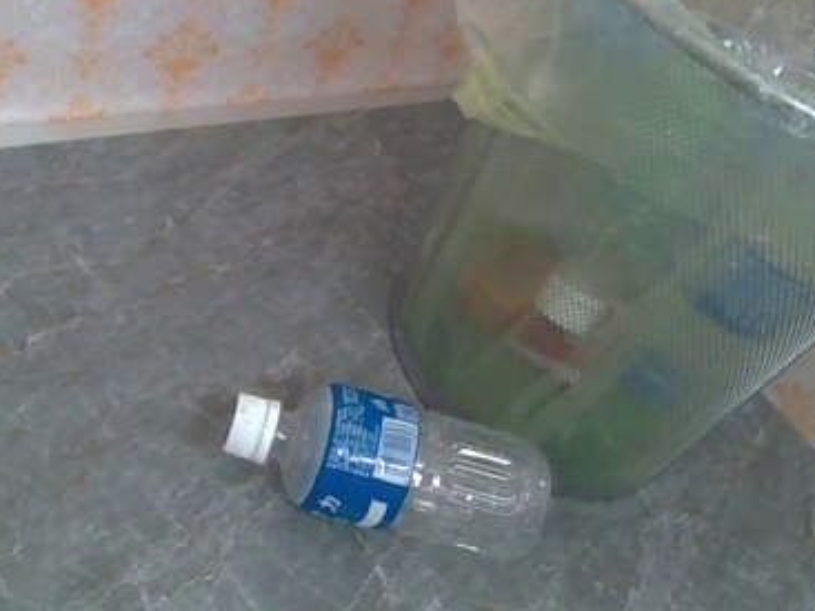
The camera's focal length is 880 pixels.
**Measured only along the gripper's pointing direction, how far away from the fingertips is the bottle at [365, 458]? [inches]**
9.6 inches.

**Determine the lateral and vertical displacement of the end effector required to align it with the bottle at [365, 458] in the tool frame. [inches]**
Left: 0.4 inches, down: 8.6 inches.

